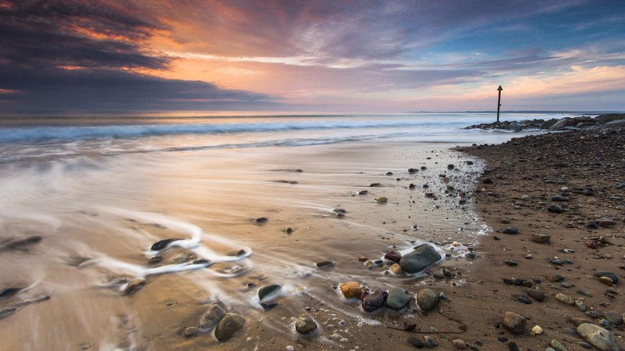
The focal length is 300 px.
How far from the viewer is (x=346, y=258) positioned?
2838 millimetres

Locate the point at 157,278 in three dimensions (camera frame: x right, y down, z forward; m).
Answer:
(-1.37, 0.91, 2.61)

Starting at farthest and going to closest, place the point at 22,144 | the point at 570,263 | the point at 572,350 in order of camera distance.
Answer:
the point at 22,144 > the point at 570,263 > the point at 572,350

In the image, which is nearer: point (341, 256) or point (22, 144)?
point (341, 256)

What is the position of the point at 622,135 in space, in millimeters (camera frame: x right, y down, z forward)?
(9282, -1190, 8859)

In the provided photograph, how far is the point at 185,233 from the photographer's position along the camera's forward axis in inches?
141

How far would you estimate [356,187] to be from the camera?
561 cm

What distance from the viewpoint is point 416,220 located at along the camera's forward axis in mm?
3740

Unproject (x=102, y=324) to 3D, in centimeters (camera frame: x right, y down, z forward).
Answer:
(-146, 104, 206)

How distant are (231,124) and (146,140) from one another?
1084 centimetres

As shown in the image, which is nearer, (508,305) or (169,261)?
(508,305)

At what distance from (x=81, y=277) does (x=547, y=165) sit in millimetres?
8503

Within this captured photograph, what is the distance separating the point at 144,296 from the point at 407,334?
1995 millimetres

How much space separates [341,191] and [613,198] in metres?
3.83

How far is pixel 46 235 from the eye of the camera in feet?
11.9

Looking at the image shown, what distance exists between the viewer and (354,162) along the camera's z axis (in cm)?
873

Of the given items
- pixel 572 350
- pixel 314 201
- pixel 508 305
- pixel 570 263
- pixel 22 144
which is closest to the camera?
pixel 572 350

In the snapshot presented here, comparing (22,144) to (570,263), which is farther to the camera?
(22,144)

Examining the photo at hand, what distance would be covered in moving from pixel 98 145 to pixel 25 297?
44.7ft

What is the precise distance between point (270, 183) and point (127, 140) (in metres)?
13.3

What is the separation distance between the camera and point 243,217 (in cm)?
414

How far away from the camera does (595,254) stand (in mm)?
2646

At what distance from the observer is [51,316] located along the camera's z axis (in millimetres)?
2168
